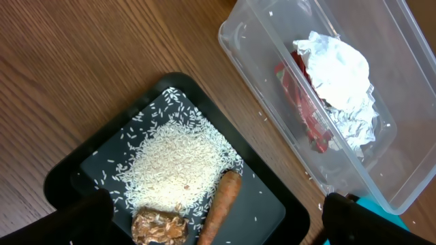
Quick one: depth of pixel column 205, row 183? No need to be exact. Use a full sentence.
The camera depth at pixel column 205, row 183 is 29 centimeters.
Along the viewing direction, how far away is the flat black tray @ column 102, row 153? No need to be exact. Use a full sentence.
The flat black tray @ column 102, row 153 sits 25 centimeters from the camera.
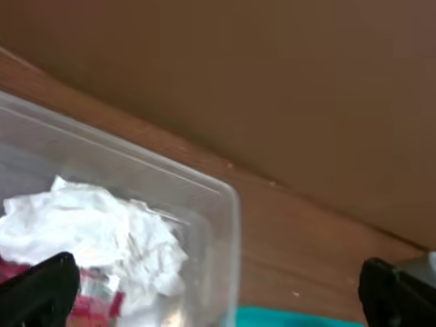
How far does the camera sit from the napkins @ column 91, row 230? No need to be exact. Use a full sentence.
The napkins @ column 91, row 230 sit 31 centimeters from the camera.
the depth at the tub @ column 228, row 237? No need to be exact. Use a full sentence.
In camera coordinates, the tub @ column 228, row 237 has a depth of 32 centimeters.
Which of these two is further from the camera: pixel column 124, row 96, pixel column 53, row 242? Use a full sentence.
Between pixel column 53, row 242 and pixel column 124, row 96, the one that lies farther from the camera is pixel column 124, row 96.
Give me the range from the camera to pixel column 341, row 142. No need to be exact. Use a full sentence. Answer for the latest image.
Along the camera's viewing axis, pixel column 341, row 142 is 46 centimeters out.
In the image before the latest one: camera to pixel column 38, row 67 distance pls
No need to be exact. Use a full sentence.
Pixel column 38, row 67 lies at roughly 24 centimeters from the camera.
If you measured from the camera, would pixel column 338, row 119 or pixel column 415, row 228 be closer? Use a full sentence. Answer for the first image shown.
Between pixel column 338, row 119 and pixel column 415, row 228, the one that comes first in depth is pixel column 338, row 119.
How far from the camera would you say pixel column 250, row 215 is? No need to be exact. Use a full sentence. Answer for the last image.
The camera depth at pixel column 250, row 215 is 48 centimeters.
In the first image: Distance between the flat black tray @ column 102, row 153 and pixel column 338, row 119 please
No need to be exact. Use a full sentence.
From the flat black tray @ column 102, row 153 to pixel column 338, row 119 it is 33 centimeters.
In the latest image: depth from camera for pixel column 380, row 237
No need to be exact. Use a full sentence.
The camera is separated from pixel column 380, row 237 by 63 centimeters.
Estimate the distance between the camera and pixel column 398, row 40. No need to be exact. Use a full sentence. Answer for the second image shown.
The z-distance from the camera to pixel column 398, row 40 is 33 centimeters.
